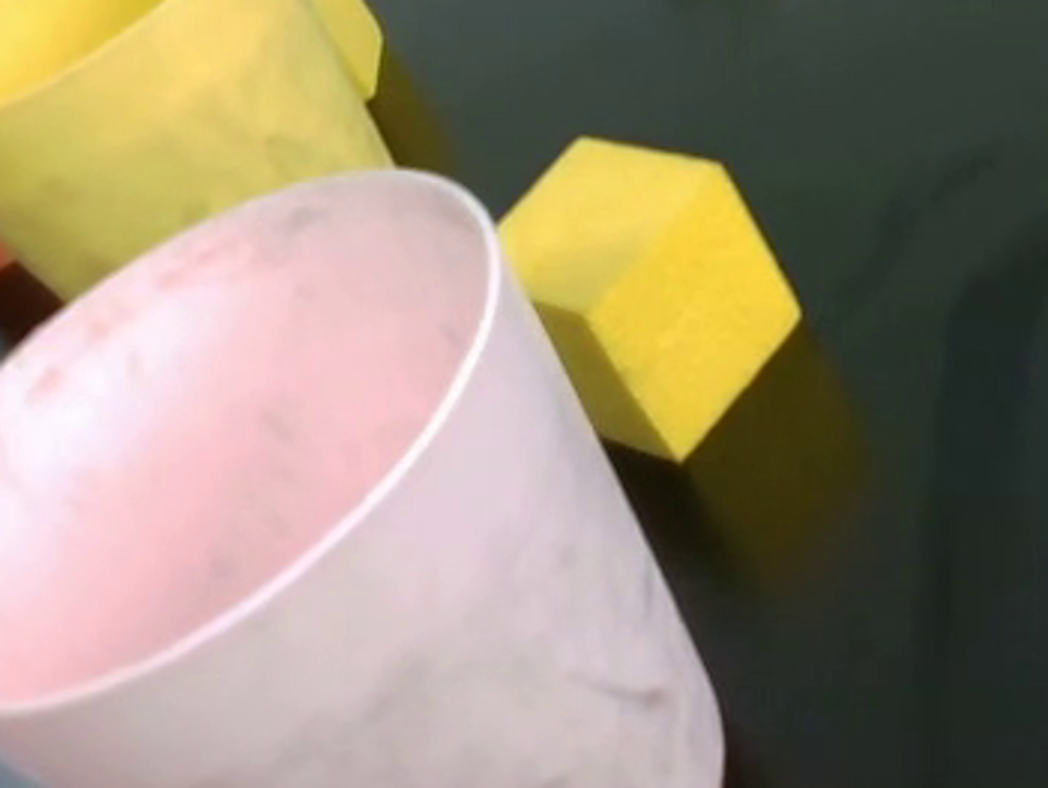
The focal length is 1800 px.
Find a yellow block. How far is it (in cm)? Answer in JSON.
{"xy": [651, 274], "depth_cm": 26.5}
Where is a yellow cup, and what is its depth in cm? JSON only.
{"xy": [136, 73], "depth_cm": 31.9}
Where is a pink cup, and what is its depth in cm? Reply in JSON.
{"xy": [97, 603], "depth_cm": 23.3}
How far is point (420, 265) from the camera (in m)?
0.24
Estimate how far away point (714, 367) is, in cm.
27.5
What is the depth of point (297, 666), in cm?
17.8
